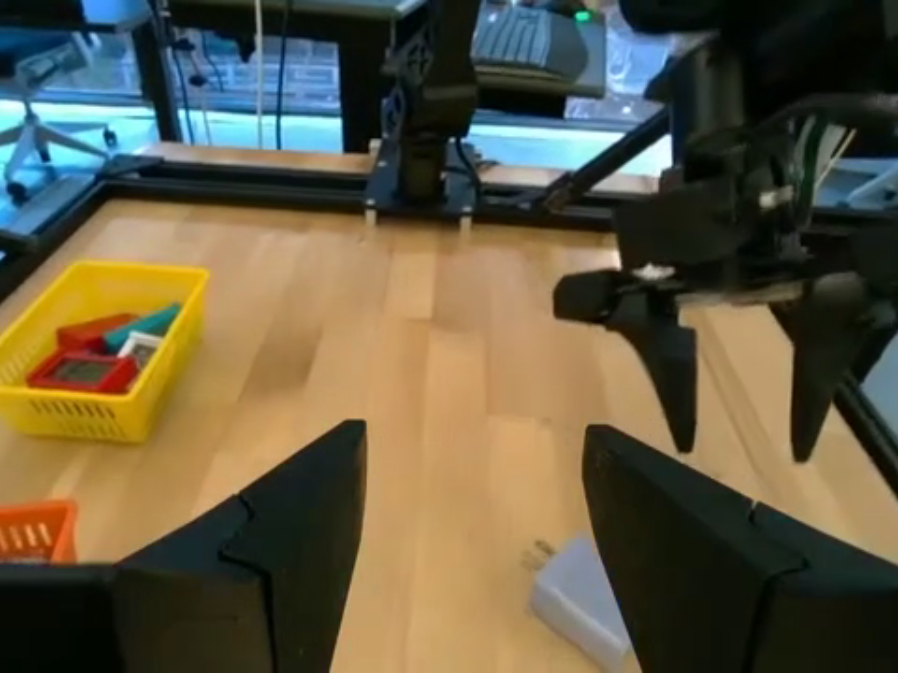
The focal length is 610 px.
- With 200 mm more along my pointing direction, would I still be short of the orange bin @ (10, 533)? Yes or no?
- no
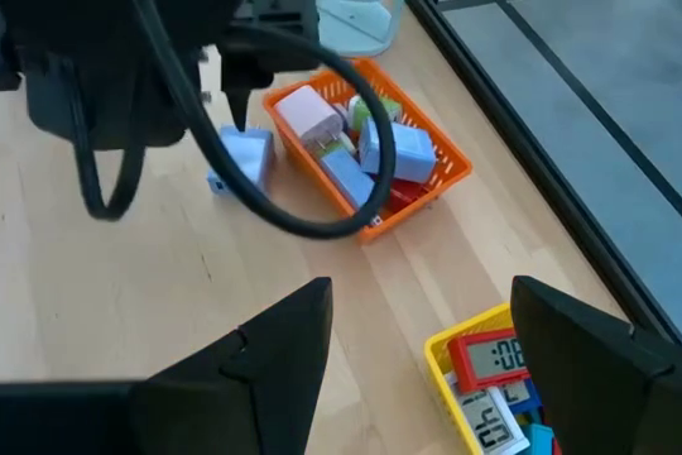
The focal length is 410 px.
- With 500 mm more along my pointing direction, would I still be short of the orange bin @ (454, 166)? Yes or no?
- no
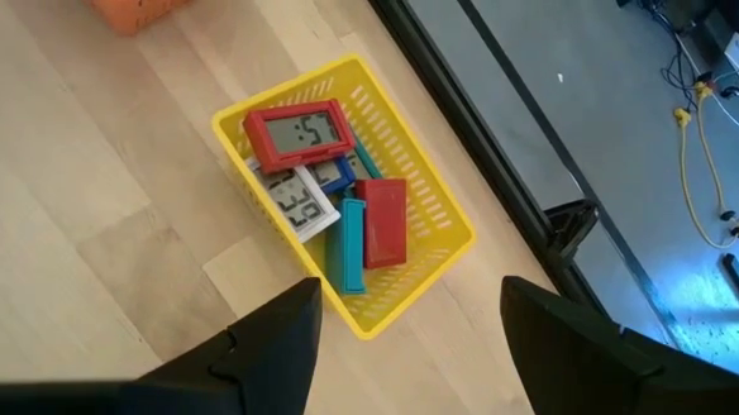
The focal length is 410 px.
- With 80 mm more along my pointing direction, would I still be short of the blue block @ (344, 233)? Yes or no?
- yes
